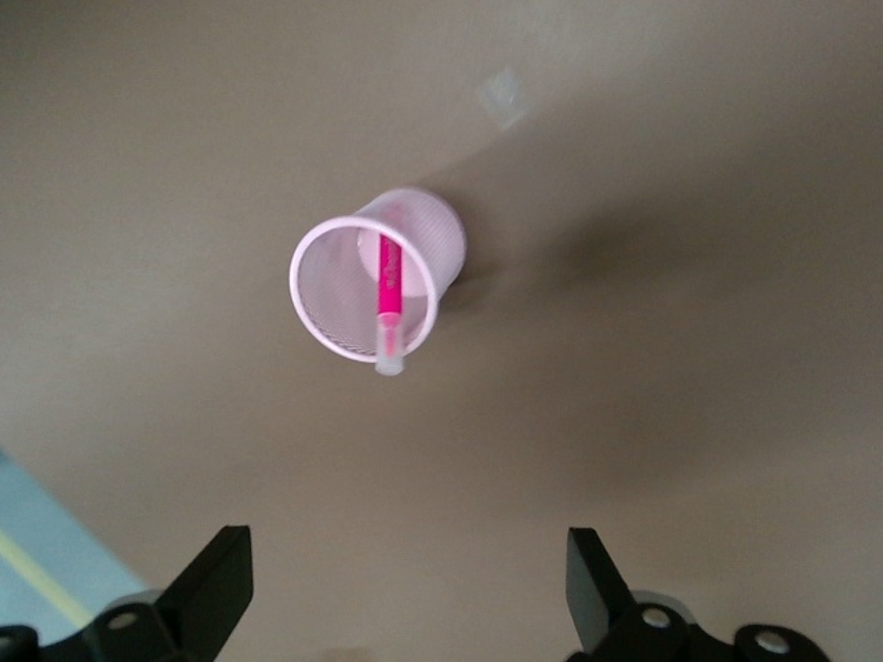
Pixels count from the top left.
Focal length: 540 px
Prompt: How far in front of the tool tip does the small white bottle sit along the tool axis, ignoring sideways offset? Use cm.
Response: not in the image

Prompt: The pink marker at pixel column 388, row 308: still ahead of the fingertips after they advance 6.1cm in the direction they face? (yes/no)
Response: yes

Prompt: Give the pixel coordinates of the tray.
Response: can't see any tray

